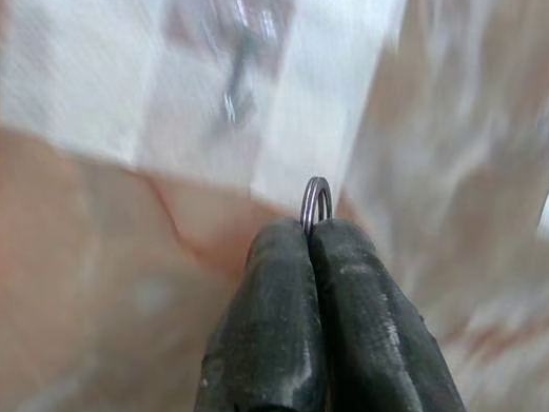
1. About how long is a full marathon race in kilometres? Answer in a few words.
About 42 kilometres
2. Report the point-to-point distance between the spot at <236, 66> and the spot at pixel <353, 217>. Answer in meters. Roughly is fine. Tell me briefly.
Approximately 0.07 metres.
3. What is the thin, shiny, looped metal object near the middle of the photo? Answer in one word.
Ring
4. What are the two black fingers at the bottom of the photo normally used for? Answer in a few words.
Gripping and picking things up
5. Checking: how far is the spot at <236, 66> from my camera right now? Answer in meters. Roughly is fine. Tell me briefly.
0.12 metres or so.
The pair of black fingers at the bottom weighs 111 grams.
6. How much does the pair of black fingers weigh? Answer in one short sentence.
The pair of black fingers weighs 111 grams.
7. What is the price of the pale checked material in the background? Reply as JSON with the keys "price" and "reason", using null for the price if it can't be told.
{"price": null, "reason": "The photo does not show what it cost."}
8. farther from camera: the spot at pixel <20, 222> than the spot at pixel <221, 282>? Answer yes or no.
No
